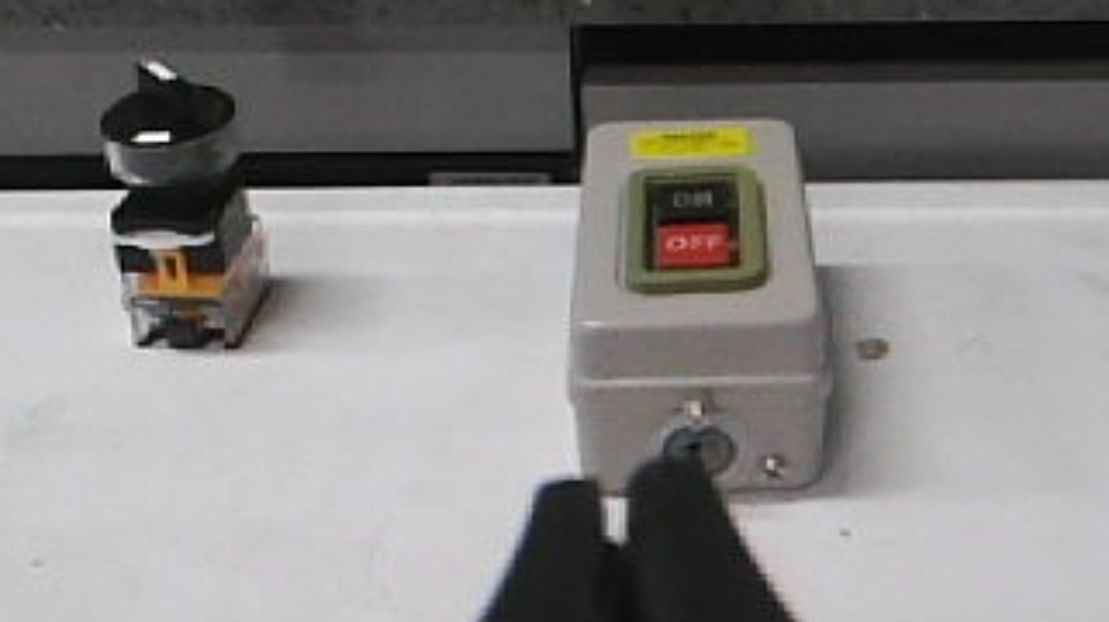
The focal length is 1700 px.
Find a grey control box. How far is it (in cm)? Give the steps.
Pixel: (699, 316)
Edges: (571, 305), (820, 305)
Apparent size = 820 - 571 = 249 px
Real size ~ 5.6 cm
Distance = focal length * real size / apparent size = 1700 * 5.6 / 249 = 38.2 cm
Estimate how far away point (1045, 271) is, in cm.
47.9
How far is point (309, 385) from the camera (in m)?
0.443
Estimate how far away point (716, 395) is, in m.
0.380
